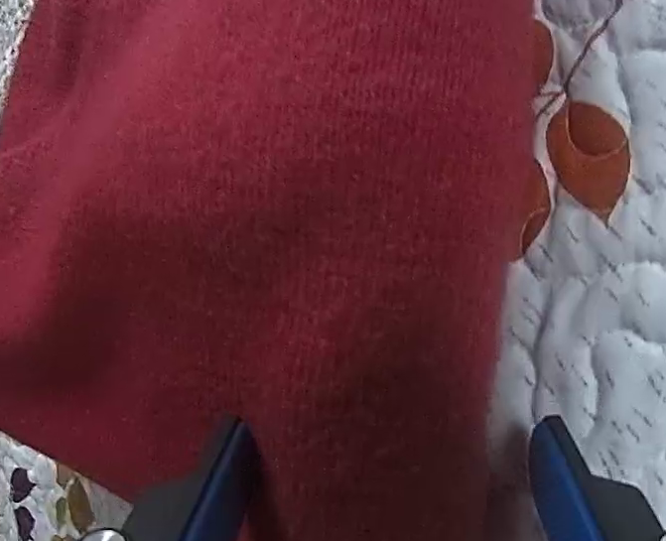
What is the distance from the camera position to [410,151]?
0.333ft

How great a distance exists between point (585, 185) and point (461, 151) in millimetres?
45

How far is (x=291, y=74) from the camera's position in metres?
0.110

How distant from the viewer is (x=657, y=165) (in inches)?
4.61

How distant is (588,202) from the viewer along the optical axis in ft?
0.424

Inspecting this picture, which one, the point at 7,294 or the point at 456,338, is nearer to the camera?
the point at 456,338

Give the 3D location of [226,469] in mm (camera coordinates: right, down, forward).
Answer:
(-19, 35, 103)

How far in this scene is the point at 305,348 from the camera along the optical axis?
108mm

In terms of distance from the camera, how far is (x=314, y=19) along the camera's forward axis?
0.108 m

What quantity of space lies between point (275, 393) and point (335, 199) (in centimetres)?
3.8

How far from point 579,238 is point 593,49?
4.7 centimetres

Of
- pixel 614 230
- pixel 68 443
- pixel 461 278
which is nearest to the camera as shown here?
pixel 461 278

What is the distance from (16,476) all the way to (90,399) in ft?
0.694

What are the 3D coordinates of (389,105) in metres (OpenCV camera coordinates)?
(0.009, -0.028, 0.102)

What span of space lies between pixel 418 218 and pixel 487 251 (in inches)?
0.58

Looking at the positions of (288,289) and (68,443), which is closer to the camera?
(288,289)

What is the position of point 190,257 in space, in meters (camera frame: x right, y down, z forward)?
(-0.030, -0.003, 0.127)

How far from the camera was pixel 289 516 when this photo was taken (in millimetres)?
113

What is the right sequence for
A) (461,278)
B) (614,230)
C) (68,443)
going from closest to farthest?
(461,278)
(614,230)
(68,443)

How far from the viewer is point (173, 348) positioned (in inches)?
5.30

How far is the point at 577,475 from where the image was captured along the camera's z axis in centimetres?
9.1

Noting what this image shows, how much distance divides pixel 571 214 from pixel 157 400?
0.351 ft

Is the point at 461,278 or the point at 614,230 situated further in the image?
the point at 614,230
